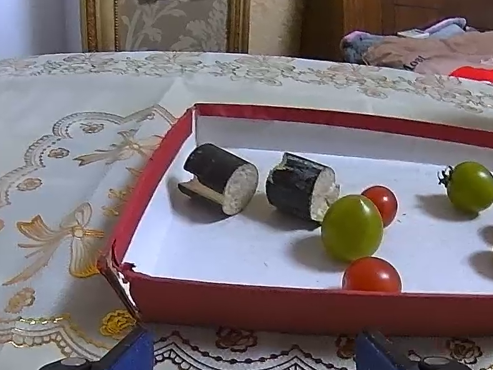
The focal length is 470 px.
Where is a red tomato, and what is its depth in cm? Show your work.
Pixel: (369, 273)
Endpoints: (344, 272), (399, 275)
Size in the image = sqrt((399 - 344)^2 + (275 - 272)^2) = 55 px
True size: about 2.6 cm
Distance = focal length * true size / size in the image = 470 * 2.6 / 55 = 22.2 cm
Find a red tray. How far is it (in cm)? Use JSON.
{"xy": [185, 264], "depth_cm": 24.2}
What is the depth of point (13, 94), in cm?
46.8
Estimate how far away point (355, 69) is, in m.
0.601
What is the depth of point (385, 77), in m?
0.579
